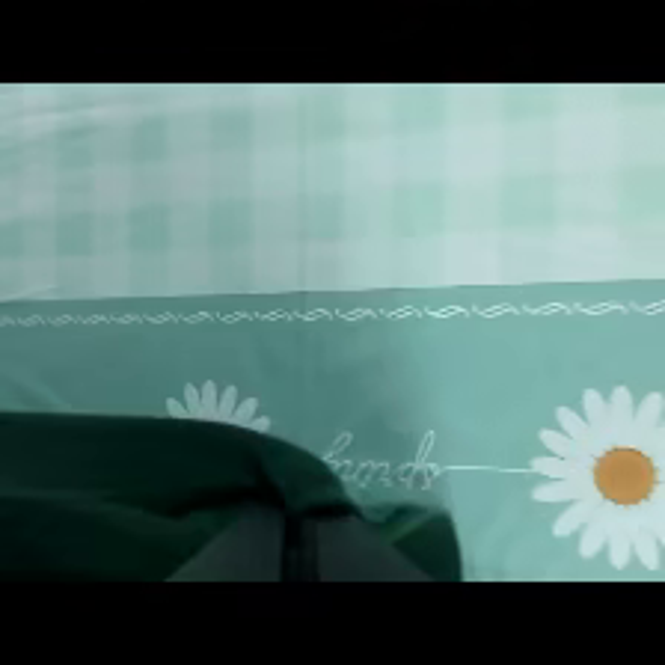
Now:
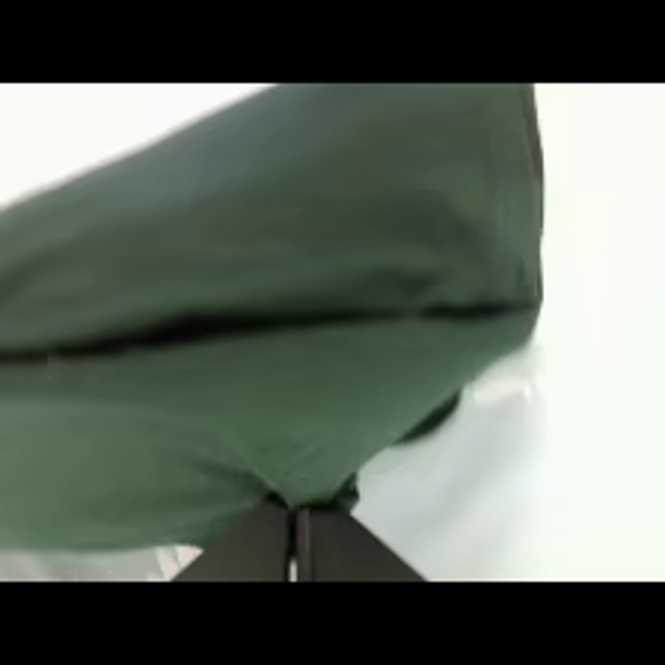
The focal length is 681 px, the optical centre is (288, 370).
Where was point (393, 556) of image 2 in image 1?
on the gripper
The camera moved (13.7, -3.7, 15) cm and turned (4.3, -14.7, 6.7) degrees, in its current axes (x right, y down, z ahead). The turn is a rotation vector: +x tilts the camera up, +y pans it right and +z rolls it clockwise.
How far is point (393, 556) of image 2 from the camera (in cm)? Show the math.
Match in image 1: it moves with the camera, so can't triangulate
Depth ≈ 14.4 cm
